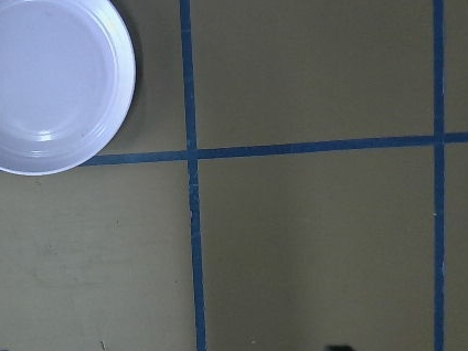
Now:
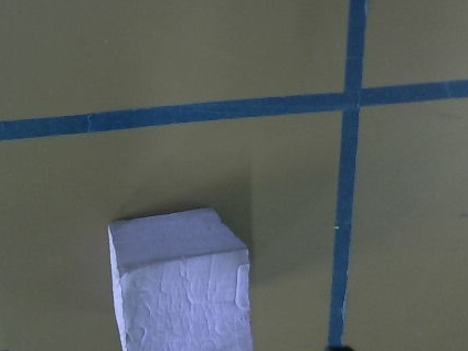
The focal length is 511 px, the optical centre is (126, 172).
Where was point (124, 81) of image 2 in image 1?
[310, 127]
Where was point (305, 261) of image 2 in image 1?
[415, 233]
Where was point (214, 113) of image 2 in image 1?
[359, 144]
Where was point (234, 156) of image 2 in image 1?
[370, 168]
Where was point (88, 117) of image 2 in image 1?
[291, 145]
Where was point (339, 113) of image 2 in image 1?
[430, 146]
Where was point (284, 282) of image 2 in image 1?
[402, 246]
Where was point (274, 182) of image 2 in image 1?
[394, 184]
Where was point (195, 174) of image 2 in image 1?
[348, 178]
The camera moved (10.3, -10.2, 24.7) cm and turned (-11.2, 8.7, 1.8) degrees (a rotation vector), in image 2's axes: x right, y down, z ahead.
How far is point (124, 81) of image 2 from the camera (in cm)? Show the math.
Same point in image 1: (310, 127)
Lens distortion: small
Without the rotation = (310, 127) rotated by (11.2, -8.7, -1.8) degrees = (228, 23)
Disparity in x = 228 - 124 = 104 px
Pixels from centre = 228 - 126 = 102 px
Depth = (focal length × move right - pixels from centre × move ahead) / disparity = (511 × 10.3 - 102 × 24.7) / 104 = (5263.3 - 2519.4) / 104 = 2743.9 / 104 = 26.4 cm
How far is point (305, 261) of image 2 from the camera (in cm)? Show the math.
Same point in image 1: (415, 233)
Lens distortion: small
Without the rotation = (415, 233) rotated by (11.2, -8.7, -1.8) degrees = (319, 125)
Disparity in y = 125 - 261 = -136 px
Pixels from centre = 125 - 172 = -47 px
Depth = (focal length × move down - pixels from centre × move ahead) / disparity = (511 × (-10.2) - (-47) × 24.7) / (-136) = (-5212.2 - (-1160.9)) / (-136) = -4051.3 / (-136) = 29.8 cm
